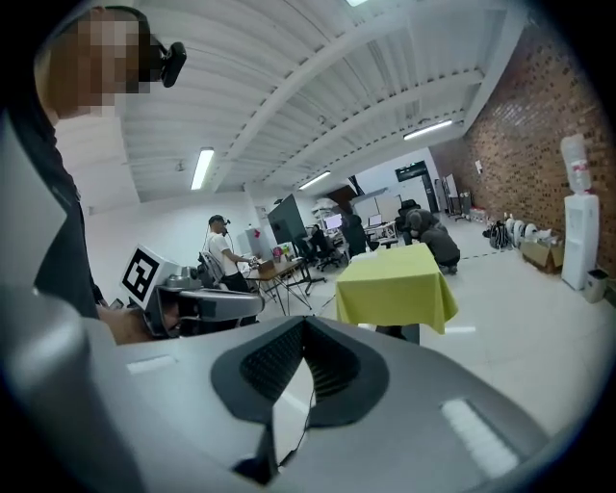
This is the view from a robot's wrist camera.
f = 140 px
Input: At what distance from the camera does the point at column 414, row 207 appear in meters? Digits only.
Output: 2.7
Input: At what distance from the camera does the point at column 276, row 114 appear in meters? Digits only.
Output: 1.7
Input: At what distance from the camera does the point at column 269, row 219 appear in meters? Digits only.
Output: 3.1
